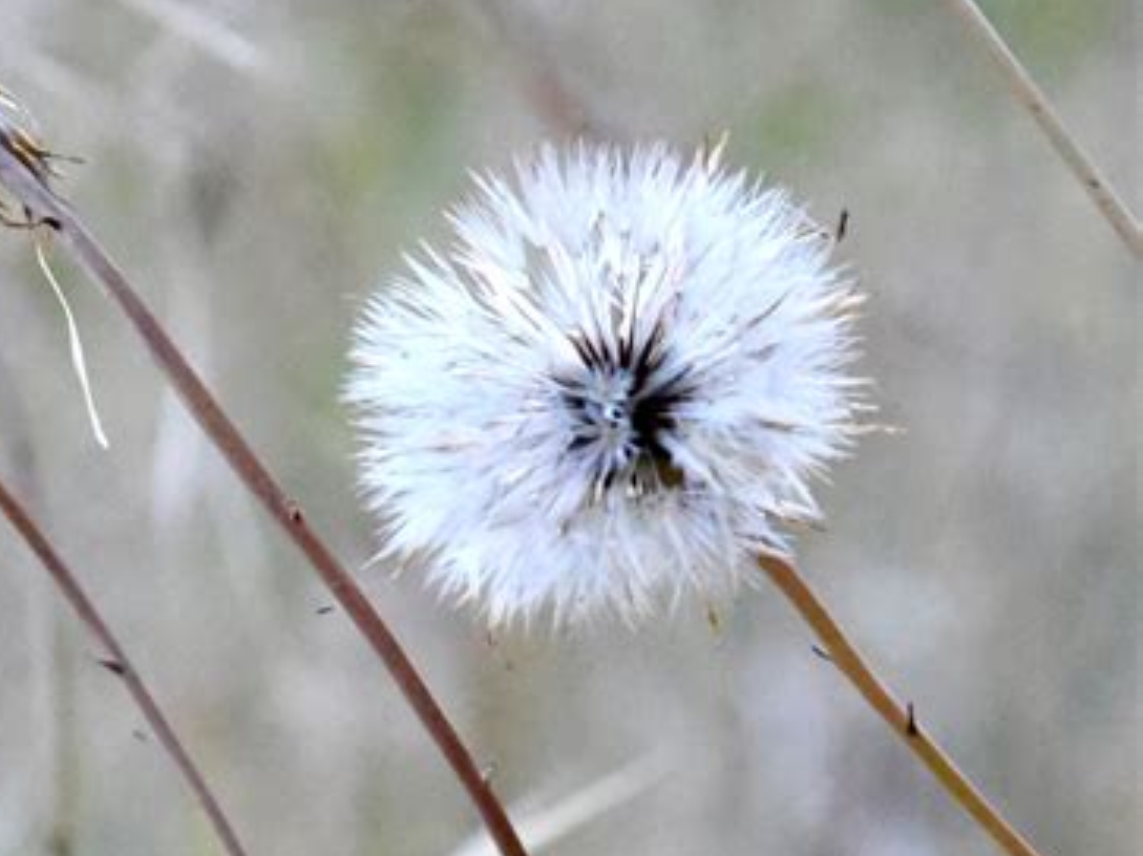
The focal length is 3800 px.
How wide is the white dandelion puff where the fingers would close on it, in m? Format: JSON
Answer:
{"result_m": 0.039}
What's the grasp width for the dandelion center, in m? Format: JSON
Answer:
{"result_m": 0.009}
